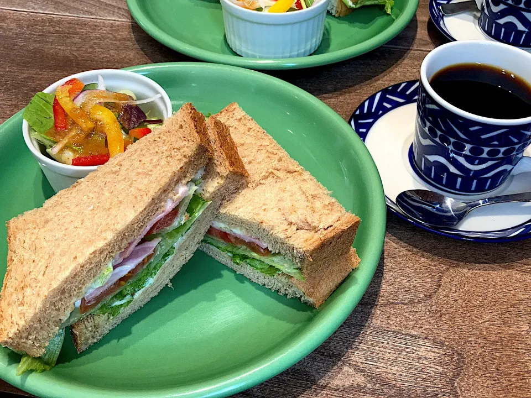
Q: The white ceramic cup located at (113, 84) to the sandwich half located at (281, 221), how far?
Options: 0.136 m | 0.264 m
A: 0.136 m
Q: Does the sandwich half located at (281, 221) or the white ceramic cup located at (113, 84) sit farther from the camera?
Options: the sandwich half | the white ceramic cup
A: the white ceramic cup
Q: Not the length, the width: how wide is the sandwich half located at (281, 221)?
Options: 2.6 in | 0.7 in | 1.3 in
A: 2.6 in
